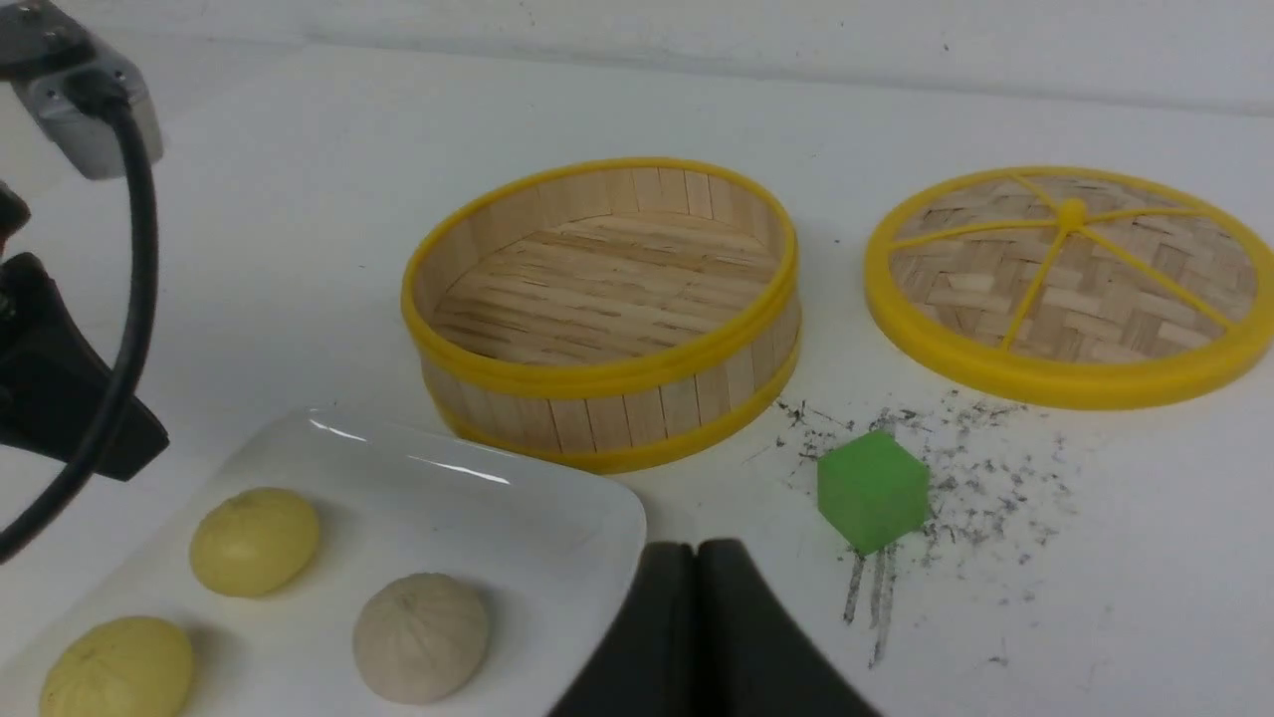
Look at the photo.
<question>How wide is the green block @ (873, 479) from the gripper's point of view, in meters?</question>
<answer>0.05</answer>
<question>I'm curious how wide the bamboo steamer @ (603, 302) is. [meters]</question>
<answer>0.20</answer>
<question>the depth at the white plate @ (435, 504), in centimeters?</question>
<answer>44</answer>
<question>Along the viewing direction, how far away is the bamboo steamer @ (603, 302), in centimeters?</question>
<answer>52</answer>
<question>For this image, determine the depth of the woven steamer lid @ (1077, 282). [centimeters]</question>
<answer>47</answer>
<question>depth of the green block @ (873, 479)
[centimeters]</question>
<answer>38</answer>
